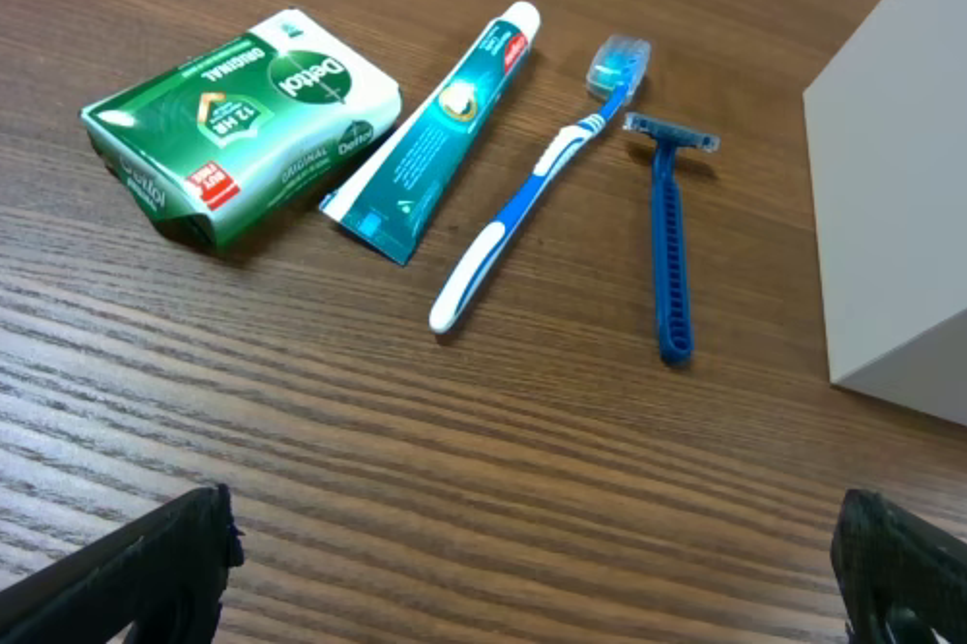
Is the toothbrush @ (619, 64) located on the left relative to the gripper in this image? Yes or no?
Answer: no
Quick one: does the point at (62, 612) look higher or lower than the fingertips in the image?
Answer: lower
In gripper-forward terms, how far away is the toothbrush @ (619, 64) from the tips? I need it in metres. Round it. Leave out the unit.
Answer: 0.24
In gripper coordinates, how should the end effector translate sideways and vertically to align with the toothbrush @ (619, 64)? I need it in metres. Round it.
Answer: right: 0.04, up: 0.04
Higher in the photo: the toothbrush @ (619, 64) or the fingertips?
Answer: the toothbrush @ (619, 64)
